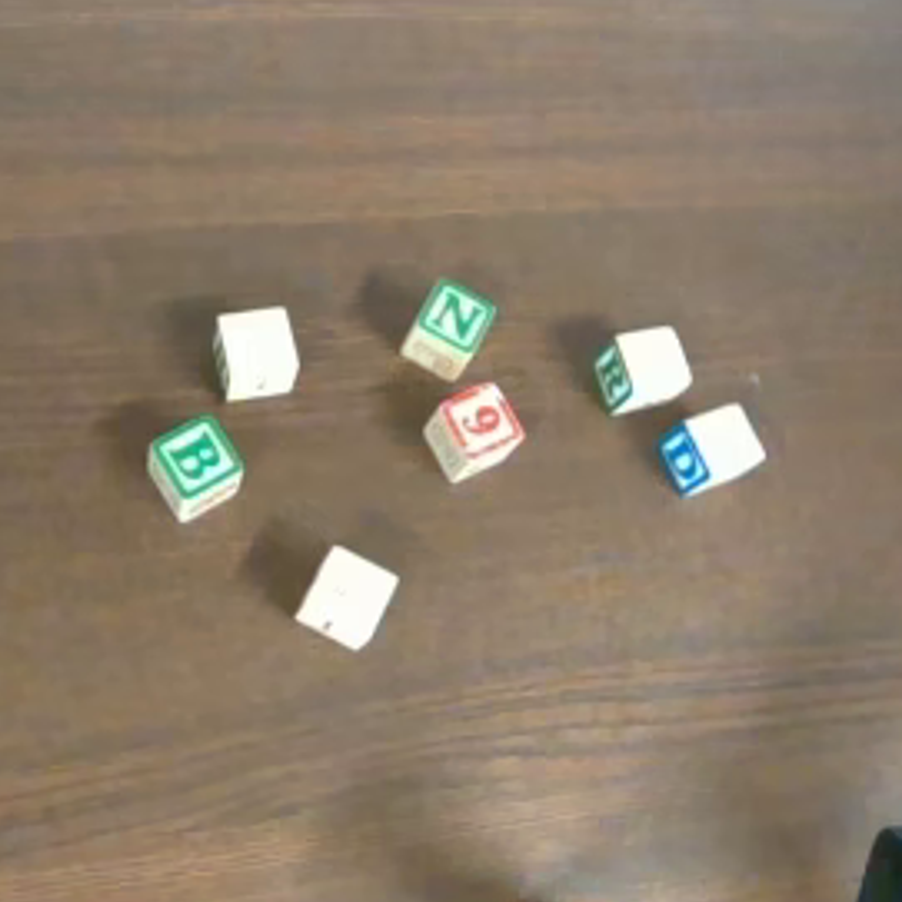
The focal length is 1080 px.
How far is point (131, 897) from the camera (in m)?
0.425
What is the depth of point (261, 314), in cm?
47.6
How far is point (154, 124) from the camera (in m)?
0.532
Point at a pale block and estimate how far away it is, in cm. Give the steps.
Pixel: (254, 344)
Edge pixels: (249, 310), (262, 396)
Span in pixels = sqrt((262 - 249)**2 + (396 - 310)**2) = 87 px
Actual span ~ 3.8 cm
Distance = focal length * actual span / span in pixels = 1080 * 3.8 / 87 = 47.2 cm
